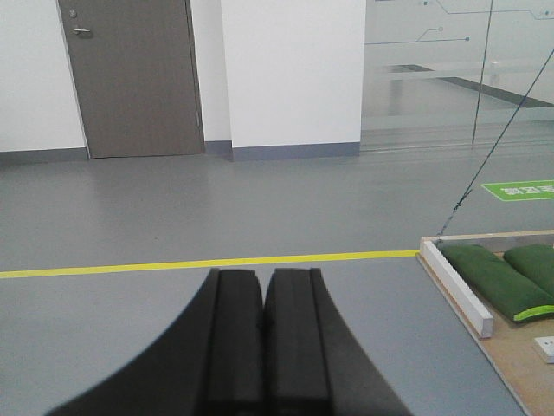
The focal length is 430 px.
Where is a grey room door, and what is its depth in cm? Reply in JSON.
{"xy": [134, 78], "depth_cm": 317.6}
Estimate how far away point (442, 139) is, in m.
3.291
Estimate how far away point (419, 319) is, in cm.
146.2
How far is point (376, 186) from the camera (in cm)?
259.7
